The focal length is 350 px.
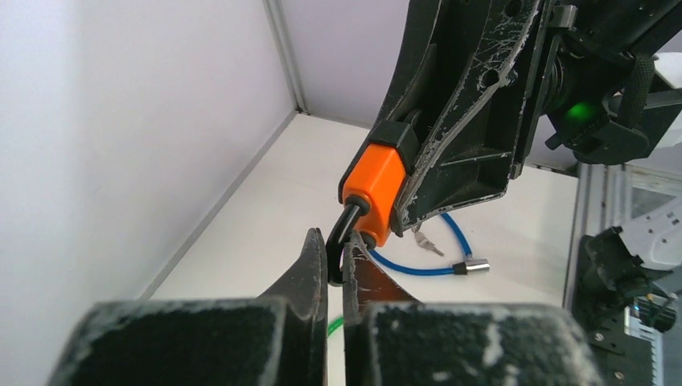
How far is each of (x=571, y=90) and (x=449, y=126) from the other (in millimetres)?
135

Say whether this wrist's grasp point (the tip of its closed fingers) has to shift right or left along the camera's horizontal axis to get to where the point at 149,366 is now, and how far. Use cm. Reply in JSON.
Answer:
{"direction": "left", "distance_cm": 1.6}

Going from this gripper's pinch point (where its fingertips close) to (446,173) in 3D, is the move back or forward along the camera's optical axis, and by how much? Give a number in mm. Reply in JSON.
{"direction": "forward", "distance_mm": 23}

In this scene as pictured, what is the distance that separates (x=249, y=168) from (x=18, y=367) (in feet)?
1.776

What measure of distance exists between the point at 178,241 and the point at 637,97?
2.519 feet

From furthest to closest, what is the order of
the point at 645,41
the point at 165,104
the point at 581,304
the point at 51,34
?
1. the point at 165,104
2. the point at 581,304
3. the point at 51,34
4. the point at 645,41

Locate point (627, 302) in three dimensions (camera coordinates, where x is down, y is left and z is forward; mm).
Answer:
(163, -429, 516)

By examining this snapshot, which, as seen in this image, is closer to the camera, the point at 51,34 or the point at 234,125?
the point at 51,34

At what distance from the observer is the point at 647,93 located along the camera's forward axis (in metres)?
0.221

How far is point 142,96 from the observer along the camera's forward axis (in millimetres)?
576

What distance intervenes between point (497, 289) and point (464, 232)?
4.89 inches

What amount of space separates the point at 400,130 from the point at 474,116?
0.137 feet

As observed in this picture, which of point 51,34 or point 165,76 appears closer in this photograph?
point 51,34

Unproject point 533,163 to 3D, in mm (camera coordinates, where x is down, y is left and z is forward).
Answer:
(-71, -442, 797)

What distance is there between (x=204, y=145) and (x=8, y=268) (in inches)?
14.41

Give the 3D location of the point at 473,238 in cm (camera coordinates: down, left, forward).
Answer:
(8.5, -25.2, 66.7)

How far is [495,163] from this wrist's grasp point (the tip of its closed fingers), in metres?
0.096

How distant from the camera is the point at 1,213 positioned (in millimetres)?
456

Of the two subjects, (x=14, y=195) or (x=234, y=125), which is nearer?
(x=14, y=195)

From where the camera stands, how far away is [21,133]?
44.9 cm

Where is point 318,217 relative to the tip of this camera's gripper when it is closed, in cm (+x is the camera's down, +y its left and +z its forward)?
(3.2, 5.2, 59.8)

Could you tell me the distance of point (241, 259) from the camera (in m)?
0.709

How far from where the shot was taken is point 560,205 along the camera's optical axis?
0.686 metres

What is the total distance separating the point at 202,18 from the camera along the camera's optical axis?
632mm

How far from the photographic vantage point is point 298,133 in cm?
92.2

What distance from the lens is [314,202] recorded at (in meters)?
0.773

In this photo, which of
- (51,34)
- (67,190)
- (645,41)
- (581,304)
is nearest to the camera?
(645,41)
